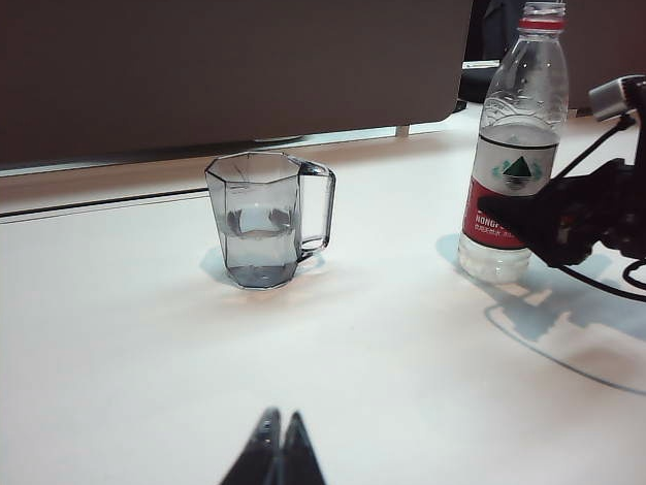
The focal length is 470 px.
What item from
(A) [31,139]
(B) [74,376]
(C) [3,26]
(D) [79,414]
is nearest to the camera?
(D) [79,414]

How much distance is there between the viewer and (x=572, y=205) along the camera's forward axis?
344 mm

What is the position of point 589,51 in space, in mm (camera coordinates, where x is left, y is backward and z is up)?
(-510, -891, 366)

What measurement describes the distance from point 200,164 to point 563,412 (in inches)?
22.25

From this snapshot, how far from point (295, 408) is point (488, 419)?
0.399 ft

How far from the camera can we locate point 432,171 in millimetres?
683

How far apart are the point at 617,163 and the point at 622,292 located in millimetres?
139

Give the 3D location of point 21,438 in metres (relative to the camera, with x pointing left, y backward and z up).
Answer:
(0.179, -0.280, -0.116)

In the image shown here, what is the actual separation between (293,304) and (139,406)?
0.142 metres

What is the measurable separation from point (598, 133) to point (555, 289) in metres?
0.599

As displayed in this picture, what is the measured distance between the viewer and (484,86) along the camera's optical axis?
3.481 ft

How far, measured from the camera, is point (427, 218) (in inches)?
21.57

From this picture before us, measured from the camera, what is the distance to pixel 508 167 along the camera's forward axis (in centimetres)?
38.2

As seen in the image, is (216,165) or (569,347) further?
(216,165)

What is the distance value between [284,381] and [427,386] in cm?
9.8

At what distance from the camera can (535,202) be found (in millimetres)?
360

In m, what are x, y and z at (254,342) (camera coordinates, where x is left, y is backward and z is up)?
(0.052, -0.356, -0.075)

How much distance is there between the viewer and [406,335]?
0.363 metres

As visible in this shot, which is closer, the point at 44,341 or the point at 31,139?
the point at 44,341

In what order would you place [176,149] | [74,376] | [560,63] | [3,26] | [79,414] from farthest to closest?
[176,149] → [3,26] → [560,63] → [74,376] → [79,414]

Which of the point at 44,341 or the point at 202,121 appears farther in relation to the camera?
the point at 202,121

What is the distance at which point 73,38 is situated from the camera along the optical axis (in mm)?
589

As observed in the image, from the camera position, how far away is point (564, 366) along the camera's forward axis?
33.5 cm
